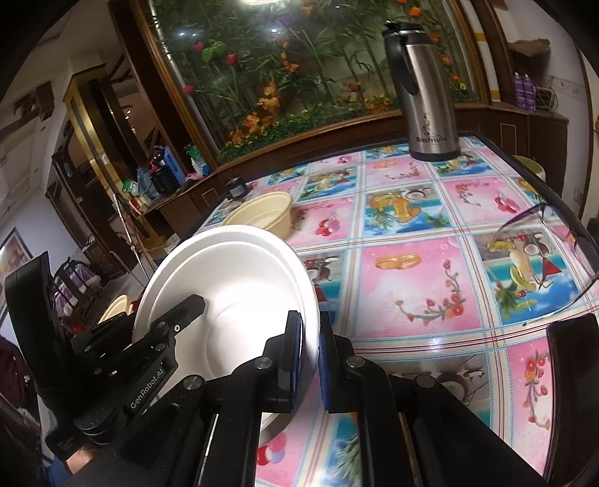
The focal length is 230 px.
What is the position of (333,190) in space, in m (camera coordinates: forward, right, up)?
(0.457, 0.057, 0.138)

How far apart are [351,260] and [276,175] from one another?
1.568 feet

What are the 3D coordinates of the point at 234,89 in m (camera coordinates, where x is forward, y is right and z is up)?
(1.103, -0.442, 1.046)

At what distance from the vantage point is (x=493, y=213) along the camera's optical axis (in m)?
0.242

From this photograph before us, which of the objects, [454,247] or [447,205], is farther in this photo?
[447,205]

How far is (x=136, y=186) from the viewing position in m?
1.568

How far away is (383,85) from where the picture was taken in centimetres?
96.4

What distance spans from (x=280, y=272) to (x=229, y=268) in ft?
0.170

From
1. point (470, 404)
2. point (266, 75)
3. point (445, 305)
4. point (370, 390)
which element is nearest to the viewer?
point (370, 390)

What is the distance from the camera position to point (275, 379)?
0.075 m

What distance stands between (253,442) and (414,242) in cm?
27.7

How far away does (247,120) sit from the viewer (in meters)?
1.212

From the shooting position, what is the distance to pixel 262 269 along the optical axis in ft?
0.545

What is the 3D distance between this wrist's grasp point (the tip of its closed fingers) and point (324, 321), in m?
0.023

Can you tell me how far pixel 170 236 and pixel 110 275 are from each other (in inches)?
97.84

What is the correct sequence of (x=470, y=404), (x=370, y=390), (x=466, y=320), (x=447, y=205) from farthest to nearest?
1. (x=447, y=205)
2. (x=466, y=320)
3. (x=470, y=404)
4. (x=370, y=390)

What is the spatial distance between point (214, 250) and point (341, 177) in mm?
397

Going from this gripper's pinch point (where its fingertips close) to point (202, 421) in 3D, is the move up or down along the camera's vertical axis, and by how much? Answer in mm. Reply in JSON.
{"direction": "down", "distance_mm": 18}

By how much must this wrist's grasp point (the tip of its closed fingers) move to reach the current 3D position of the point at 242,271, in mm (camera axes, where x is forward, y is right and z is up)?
(47, -50, 26)

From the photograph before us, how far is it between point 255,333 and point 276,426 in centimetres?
9.2

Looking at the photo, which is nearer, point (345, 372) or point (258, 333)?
point (345, 372)

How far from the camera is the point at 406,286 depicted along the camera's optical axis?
0.740 ft

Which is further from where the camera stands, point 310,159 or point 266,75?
point 266,75

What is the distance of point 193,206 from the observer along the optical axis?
4.953 feet

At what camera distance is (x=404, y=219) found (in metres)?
0.307

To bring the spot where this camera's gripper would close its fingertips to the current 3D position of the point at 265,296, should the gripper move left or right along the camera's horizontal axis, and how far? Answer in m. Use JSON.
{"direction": "left", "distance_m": 0.032}

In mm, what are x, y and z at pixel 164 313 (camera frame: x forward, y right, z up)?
(163, -117, -46)
